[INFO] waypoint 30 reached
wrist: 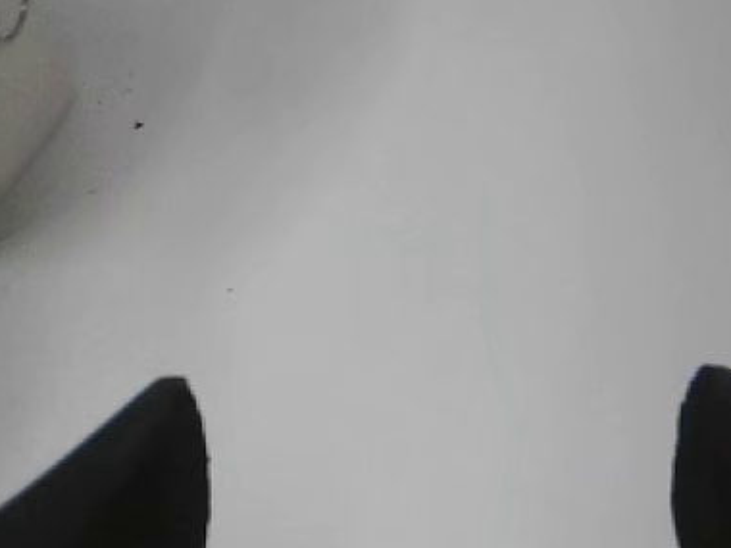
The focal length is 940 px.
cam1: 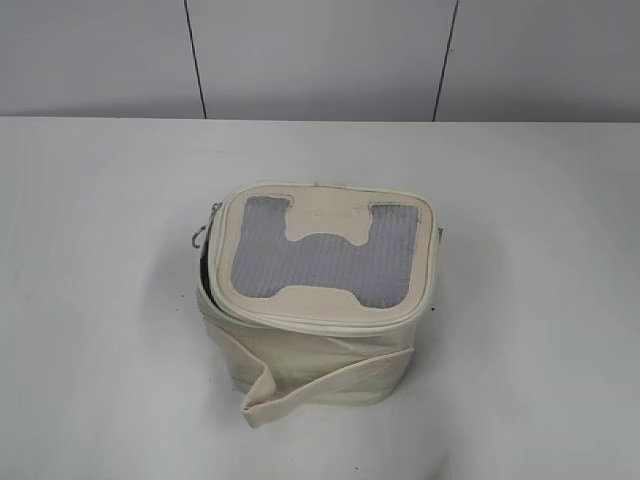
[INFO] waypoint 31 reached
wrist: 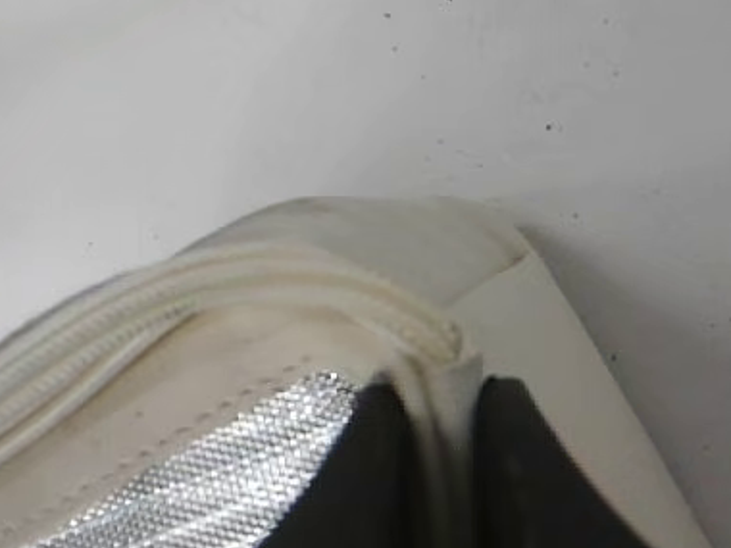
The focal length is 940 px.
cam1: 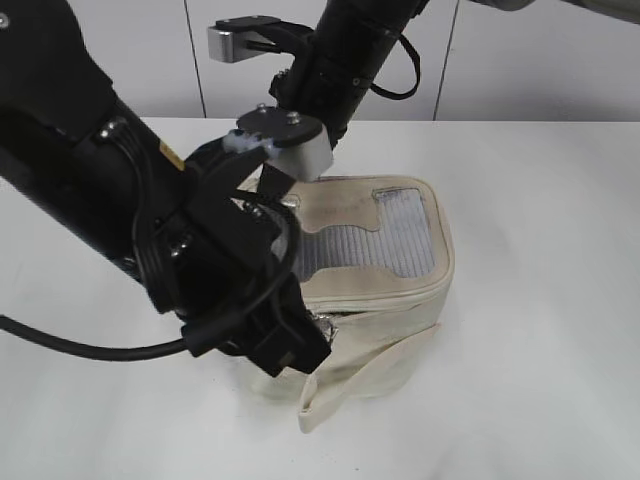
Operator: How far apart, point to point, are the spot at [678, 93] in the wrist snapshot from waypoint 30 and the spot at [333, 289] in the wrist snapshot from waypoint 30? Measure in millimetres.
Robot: 184 mm
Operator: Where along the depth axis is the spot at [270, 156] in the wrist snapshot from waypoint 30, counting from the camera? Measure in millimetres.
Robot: 410 mm
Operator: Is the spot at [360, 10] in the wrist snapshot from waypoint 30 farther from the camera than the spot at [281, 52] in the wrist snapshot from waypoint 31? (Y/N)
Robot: Y
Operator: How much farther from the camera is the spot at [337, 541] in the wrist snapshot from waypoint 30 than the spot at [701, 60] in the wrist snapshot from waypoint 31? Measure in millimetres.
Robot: 116 mm
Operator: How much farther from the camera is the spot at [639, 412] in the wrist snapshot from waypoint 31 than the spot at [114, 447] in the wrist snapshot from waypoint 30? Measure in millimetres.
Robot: 136 mm
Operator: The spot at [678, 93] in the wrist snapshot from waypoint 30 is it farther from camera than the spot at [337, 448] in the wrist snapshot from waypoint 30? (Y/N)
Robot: Y
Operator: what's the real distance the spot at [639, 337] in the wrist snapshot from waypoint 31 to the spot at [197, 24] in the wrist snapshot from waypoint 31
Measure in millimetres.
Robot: 156 mm
